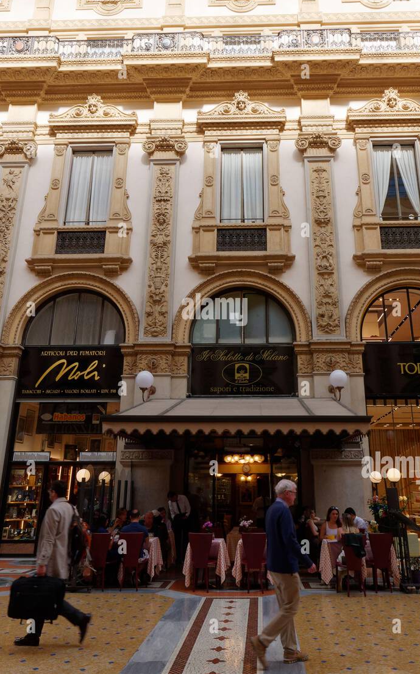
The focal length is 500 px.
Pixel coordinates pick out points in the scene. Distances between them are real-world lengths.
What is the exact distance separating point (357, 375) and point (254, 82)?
330 inches

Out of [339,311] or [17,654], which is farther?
[339,311]

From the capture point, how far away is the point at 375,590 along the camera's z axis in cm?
760

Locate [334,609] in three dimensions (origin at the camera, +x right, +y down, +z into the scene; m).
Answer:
(1.64, 3.59, 6.53)

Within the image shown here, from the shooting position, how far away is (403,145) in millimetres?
13114

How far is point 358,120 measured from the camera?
42.6 feet

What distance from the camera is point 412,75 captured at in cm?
1319

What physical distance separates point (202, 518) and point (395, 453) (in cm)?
459

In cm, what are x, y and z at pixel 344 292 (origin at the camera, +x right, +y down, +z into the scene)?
(320, -107, 1186)

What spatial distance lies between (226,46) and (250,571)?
43.7 ft

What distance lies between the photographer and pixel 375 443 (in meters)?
11.2

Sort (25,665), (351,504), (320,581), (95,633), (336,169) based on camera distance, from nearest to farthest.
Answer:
1. (25,665)
2. (95,633)
3. (320,581)
4. (351,504)
5. (336,169)

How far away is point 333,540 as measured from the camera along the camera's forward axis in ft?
25.9

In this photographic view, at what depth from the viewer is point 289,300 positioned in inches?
468

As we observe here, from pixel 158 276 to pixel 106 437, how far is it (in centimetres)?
402

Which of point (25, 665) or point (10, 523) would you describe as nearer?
point (25, 665)

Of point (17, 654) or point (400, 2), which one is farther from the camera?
point (400, 2)

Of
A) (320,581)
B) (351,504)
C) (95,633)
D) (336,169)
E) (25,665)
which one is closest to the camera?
(25,665)

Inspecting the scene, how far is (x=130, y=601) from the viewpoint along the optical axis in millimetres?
7041

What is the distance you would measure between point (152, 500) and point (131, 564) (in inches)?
108

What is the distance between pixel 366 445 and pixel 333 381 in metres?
1.80

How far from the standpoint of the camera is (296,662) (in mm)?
4513

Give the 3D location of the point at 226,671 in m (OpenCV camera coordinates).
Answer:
(0.15, 2.93, 4.37)
